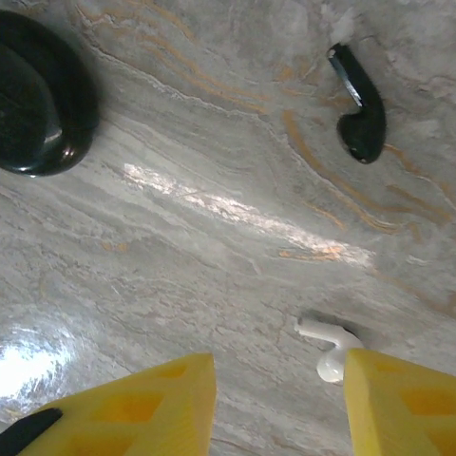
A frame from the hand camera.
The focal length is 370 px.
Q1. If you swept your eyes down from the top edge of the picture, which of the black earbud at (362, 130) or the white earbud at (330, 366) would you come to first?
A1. the black earbud

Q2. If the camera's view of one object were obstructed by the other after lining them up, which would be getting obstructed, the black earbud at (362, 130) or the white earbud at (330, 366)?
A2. the white earbud

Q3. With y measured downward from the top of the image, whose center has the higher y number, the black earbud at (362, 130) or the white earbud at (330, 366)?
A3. the white earbud

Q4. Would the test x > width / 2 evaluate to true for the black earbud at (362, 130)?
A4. yes

